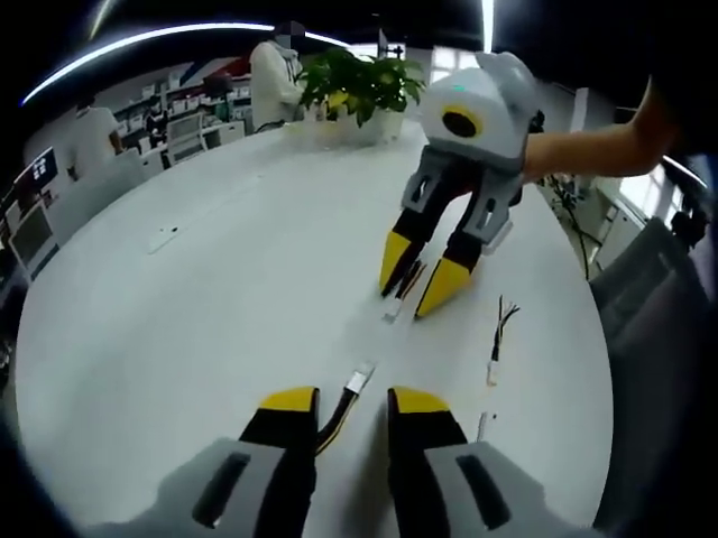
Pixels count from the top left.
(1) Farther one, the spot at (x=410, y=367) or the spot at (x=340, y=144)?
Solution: The spot at (x=340, y=144)
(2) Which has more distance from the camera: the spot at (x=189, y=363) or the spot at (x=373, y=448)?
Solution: The spot at (x=189, y=363)
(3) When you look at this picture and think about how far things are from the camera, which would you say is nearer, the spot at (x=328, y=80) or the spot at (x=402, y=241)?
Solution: The spot at (x=402, y=241)
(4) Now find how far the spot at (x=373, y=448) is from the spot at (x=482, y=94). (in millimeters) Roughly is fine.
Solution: About 216 mm
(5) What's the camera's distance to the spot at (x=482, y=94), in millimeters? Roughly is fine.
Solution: About 93 mm
